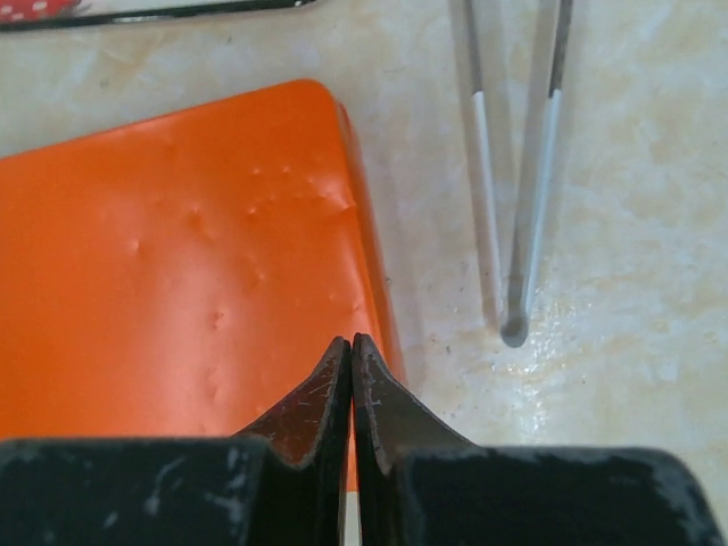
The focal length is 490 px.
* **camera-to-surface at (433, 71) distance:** 296 millimetres
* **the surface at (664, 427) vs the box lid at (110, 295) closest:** The box lid at (110, 295)
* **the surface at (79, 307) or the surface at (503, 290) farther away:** The surface at (503, 290)
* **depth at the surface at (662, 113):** 285 millimetres
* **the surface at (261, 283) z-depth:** 242 millimetres
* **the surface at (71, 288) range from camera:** 254 millimetres
